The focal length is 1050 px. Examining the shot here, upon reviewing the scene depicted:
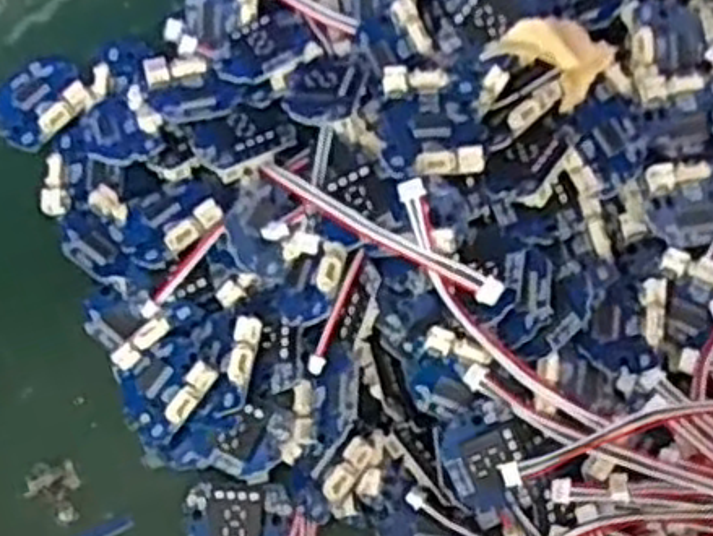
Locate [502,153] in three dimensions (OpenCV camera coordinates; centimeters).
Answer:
(4.0, -3.1, 29.4)

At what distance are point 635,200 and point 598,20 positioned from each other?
0.190 feet

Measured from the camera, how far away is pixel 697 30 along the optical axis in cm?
30.9

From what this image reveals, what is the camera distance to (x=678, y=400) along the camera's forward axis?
268mm

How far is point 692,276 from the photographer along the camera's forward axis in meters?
0.283

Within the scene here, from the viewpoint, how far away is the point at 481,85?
0.993ft

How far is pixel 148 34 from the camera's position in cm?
33.7

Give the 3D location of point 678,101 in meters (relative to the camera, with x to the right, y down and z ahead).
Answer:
(0.090, -0.046, 0.297)

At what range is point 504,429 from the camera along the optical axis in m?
0.270

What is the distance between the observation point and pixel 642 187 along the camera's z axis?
0.285 m

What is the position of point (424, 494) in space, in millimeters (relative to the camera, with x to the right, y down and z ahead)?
(18, 61, 276)

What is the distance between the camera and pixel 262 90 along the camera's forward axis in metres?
0.316

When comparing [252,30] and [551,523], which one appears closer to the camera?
[551,523]

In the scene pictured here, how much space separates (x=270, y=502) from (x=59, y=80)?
144 millimetres

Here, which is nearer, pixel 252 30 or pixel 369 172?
pixel 369 172

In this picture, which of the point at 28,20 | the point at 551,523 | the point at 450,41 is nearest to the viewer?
the point at 551,523

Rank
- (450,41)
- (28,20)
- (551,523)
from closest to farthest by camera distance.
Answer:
(551,523) < (450,41) < (28,20)

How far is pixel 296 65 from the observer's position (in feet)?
1.039

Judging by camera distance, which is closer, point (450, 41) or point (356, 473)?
point (356, 473)

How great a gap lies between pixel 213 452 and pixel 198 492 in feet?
0.039

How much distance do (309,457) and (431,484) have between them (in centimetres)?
3.4

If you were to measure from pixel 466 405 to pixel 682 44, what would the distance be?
12.3 centimetres

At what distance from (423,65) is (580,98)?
4.6 cm
